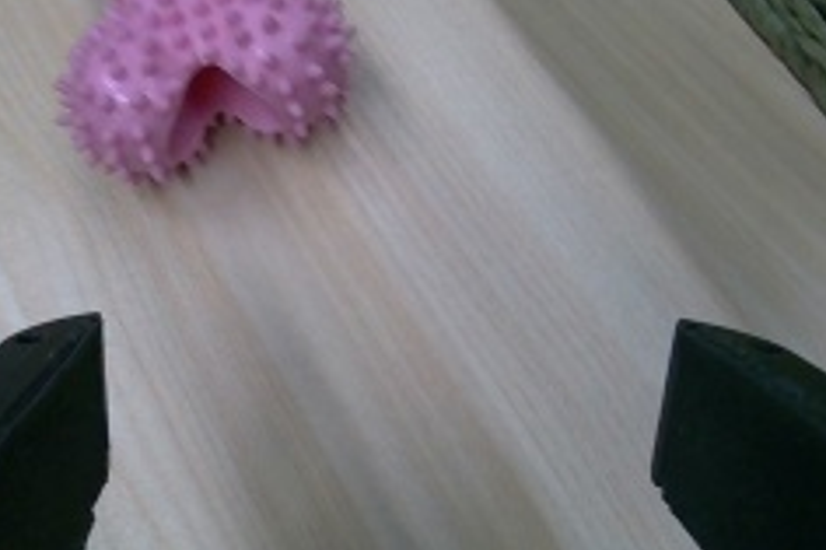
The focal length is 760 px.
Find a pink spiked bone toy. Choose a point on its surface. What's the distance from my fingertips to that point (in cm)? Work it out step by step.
Where the fingertips would meet: at (367, 345), depth ≈ 11.2 cm
Pink spiked bone toy: at (218, 43), depth ≈ 14.1 cm
Forward = object depth − fingertip depth = 14.1 − 11.2 = 2.9 cm
Right of the fingertips ≈ -2.5 cm
Down from the fingertips ≈ -5.4 cm
Total distance = √(forward² + right² + down²) = √(2.9² + (-2.5)² + (-5.4)²) = 6.6 cm
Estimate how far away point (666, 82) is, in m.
0.16
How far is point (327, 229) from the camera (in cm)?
15.8
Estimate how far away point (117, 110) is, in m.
0.14
